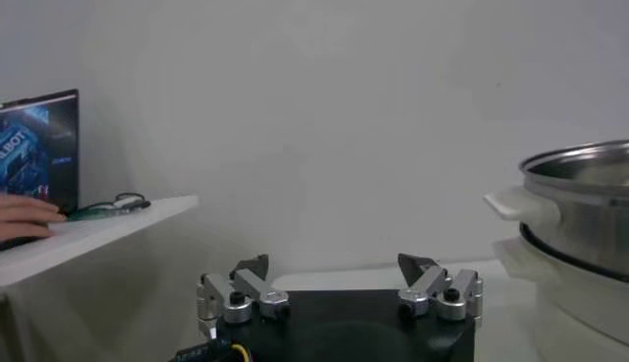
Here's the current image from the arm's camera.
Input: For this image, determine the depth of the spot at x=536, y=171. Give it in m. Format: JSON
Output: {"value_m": 0.373}
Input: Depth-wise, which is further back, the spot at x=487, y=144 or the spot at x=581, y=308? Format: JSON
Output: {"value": "spot at x=487, y=144"}
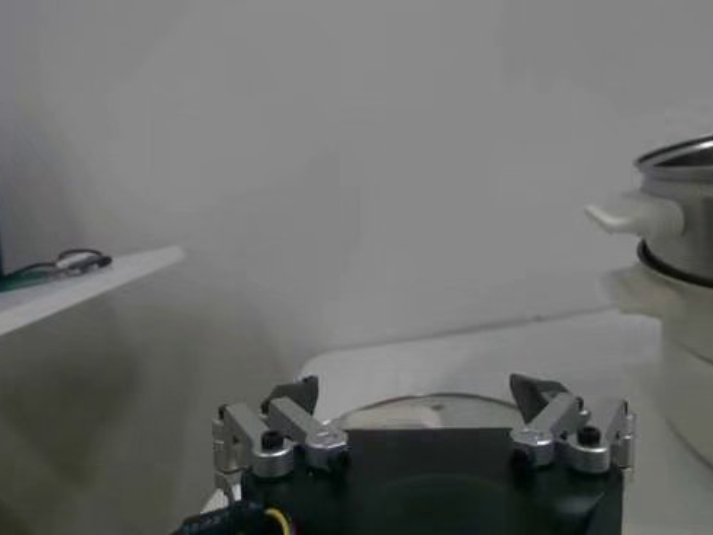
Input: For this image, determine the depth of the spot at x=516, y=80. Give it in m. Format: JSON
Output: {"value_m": 0.591}
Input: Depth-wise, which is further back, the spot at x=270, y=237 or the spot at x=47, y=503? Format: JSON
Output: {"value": "spot at x=47, y=503"}
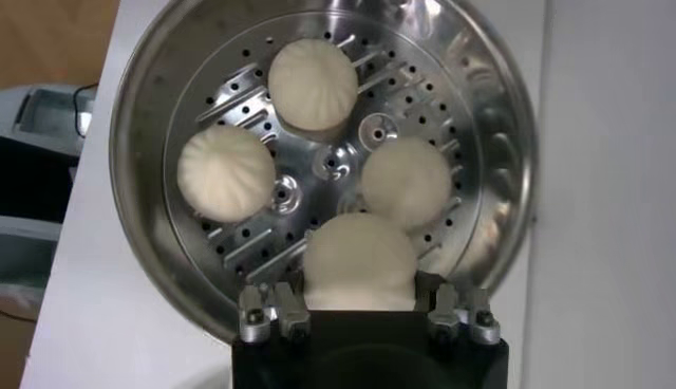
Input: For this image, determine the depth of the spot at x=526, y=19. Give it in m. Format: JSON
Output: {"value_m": 0.515}
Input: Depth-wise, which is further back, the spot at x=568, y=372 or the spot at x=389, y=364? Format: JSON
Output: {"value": "spot at x=568, y=372"}
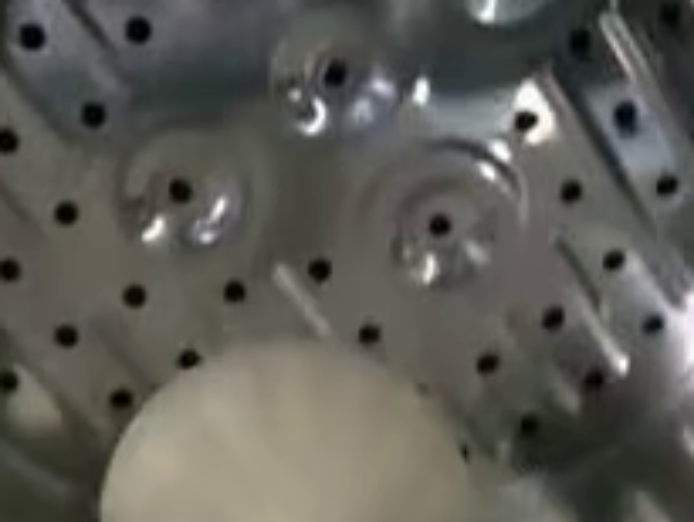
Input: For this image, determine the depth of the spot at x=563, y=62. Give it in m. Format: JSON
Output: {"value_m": 0.302}
